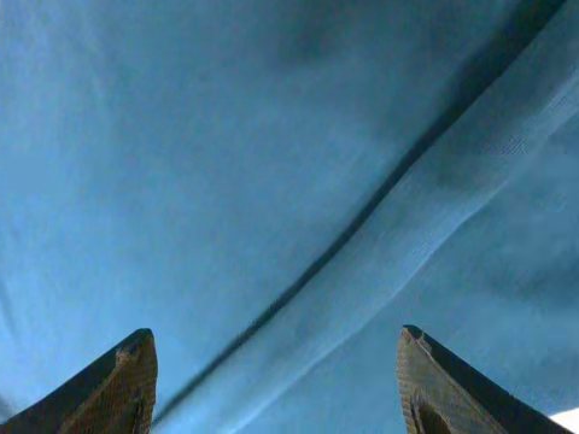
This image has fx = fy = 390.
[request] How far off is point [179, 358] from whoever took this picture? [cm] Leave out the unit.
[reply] 26.8
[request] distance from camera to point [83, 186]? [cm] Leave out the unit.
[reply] 26.6
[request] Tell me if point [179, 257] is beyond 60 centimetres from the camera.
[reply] No
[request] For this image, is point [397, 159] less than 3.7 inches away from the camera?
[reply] No
